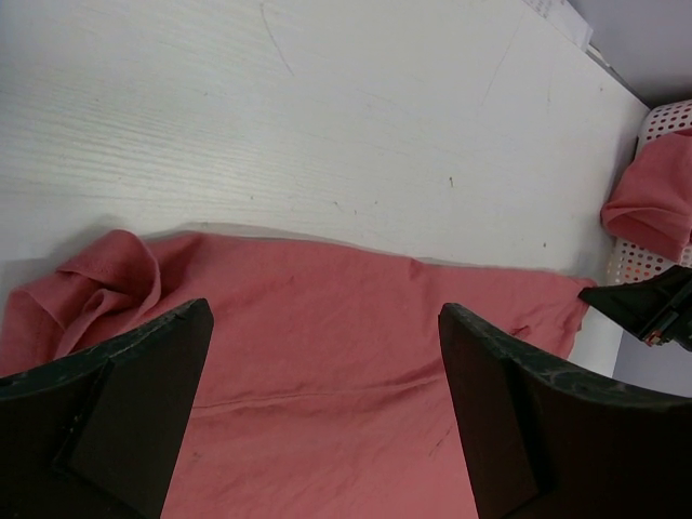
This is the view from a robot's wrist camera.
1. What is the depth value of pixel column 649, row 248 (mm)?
That's 580 mm.
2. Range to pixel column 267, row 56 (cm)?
Roughly 23.5 cm.
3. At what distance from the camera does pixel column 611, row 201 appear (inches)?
Somewhere near 22.8 in.
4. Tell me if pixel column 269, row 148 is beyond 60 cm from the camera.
No.
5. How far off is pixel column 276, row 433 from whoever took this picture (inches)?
It's 11.4 in away.
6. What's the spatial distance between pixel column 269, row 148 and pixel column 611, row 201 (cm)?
approx 53.1 cm
